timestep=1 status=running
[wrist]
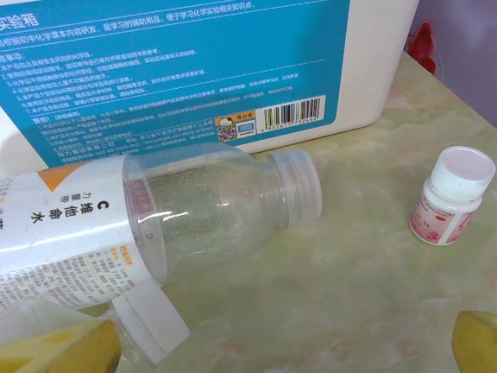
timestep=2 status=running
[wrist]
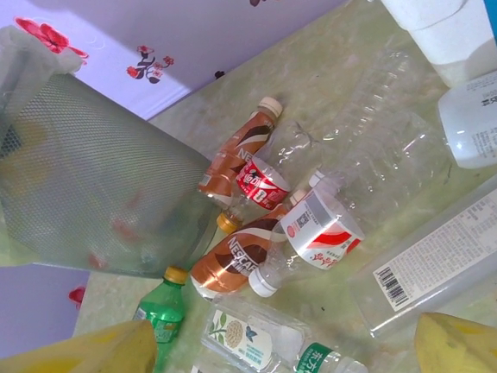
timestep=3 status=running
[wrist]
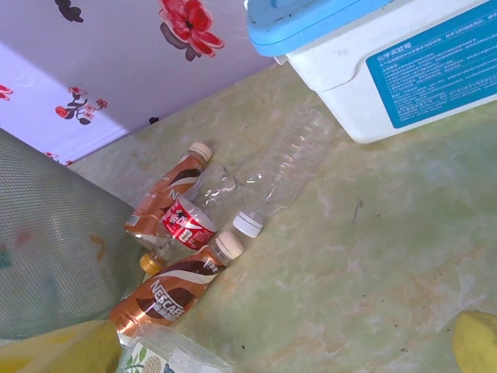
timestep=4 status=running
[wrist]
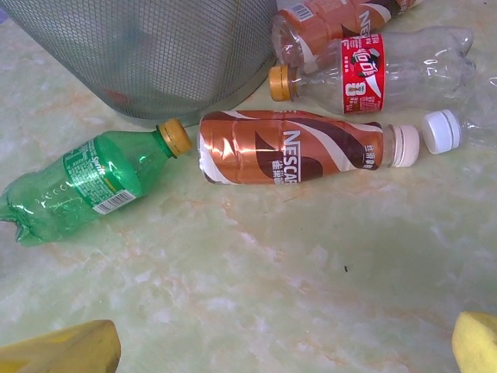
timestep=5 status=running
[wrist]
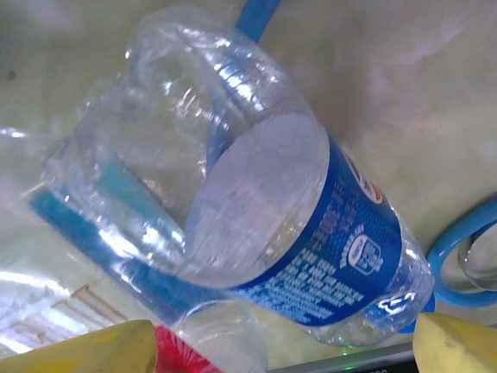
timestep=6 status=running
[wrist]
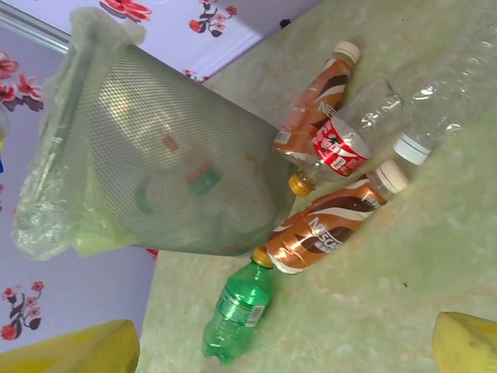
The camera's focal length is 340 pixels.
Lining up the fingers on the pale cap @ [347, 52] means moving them 3.3 inches to the right and 2.6 inches up.
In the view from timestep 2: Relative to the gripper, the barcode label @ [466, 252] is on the right.
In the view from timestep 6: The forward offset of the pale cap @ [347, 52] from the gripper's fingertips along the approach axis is 15.4 inches.
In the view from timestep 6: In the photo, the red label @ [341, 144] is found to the right of the gripper.
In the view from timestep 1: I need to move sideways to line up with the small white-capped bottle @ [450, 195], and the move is 3.2 inches to the right.
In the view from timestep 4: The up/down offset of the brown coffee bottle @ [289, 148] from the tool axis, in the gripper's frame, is 0.2 inches up.
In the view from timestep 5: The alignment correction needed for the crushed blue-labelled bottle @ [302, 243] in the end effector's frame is 0.2 inches to the right and 1.2 inches up.
